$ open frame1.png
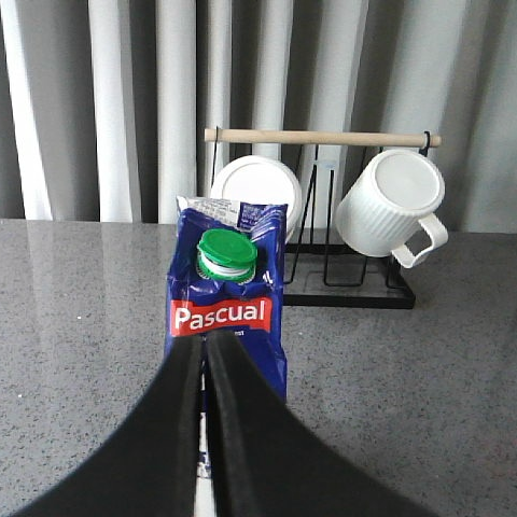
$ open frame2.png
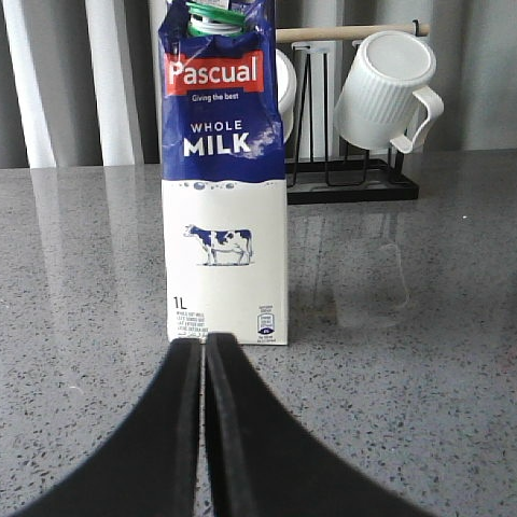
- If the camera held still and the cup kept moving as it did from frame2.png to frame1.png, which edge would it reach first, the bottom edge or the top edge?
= the bottom edge
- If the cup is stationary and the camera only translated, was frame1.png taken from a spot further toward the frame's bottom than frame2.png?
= no
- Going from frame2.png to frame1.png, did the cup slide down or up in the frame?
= down
